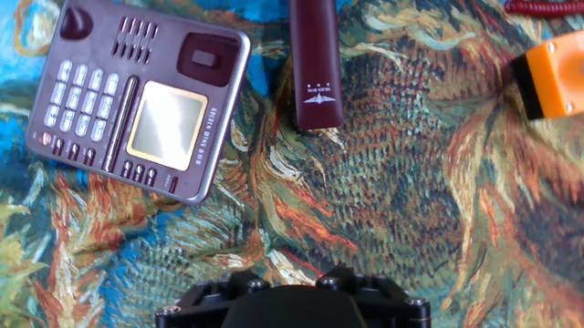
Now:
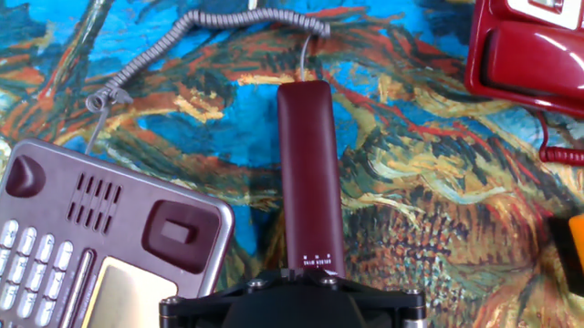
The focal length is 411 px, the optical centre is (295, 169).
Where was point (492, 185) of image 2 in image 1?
[464, 31]
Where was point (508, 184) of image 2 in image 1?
[478, 30]
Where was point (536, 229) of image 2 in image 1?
[500, 69]
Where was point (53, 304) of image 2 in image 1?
[104, 123]
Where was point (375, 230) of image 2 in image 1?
[367, 73]
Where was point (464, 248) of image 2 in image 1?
[440, 86]
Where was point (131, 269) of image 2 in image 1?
[169, 89]
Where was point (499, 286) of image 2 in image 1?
[469, 116]
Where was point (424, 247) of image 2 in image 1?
[408, 86]
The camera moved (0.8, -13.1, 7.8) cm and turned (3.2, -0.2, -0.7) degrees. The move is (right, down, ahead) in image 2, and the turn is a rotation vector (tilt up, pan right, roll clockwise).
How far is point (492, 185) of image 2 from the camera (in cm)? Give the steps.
In image 1: (464, 31)
Lens distortion: small
Without the rotation = (464, 31) rotated by (-3.2, 0.2, 0.7) degrees = (464, 58)
Shift in y = 58 − 185 = -127 px
Pixels from centre = 58 − 169 = -111 px
Depth = (focal length × move down − pixels from centre × move ahead) / shift = (411 × (-13.1) − (-111) × 7.8) / (-127) = (-5384.1 − (-865.8)) / (-127) = -4518.3 / (-127) = 35.6 cm
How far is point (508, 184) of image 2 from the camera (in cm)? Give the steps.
In image 1: (478, 30)
Lens distortion: small
Without the rotation = (478, 30) rotated by (-3.2, 0.2, 0.7) degrees = (478, 57)
Shift in y = 57 − 184 = -127 px
Pixels from centre = 57 − 169 = -112 px
Depth = (focal length × move down − pixels from centre × move ahead) / shift = (411 × (-13.1) − (-112) × 7.8) / (-127) = (-5384.1 − (-873.6)) / (-127) = -4510.5 / (-127) = 35.5 cm
